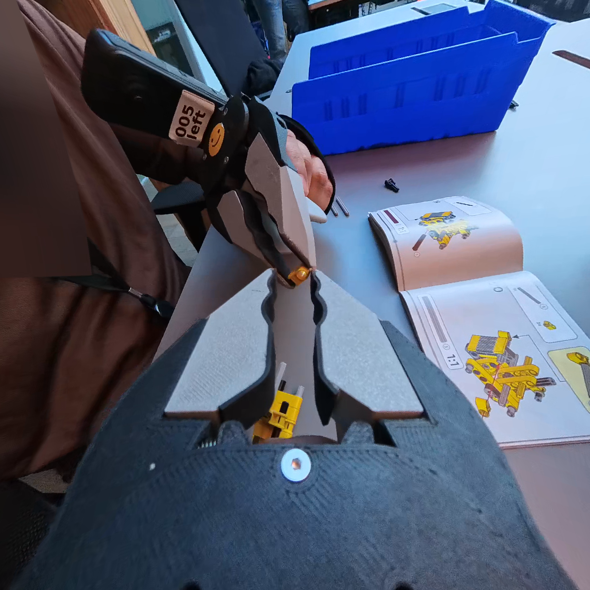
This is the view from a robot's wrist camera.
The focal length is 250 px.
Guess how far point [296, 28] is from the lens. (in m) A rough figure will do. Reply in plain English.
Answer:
From the lens, point [296, 28] is about 2.24 meters away.
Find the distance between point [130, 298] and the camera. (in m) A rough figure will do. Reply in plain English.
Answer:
The z-distance from the camera to point [130, 298] is 0.30 meters.
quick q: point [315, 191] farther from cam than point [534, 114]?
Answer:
no
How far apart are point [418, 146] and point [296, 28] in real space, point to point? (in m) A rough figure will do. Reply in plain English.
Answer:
Measured in 3D, the distance from point [418, 146] to point [296, 28] is 2.90 meters.
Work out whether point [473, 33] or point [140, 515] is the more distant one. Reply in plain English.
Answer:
Seen from the camera, of point [473, 33] and point [140, 515] the further one is point [473, 33].
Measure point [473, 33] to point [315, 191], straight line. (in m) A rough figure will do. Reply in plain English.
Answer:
The actual distance between point [473, 33] and point [315, 191] is close to 0.45 meters.
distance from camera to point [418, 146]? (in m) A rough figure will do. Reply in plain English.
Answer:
The distance between the camera and point [418, 146] comes out to 0.36 meters.
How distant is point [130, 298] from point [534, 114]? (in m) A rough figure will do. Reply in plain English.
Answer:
Point [130, 298] lies at a distance from point [534, 114] of about 0.60 meters.
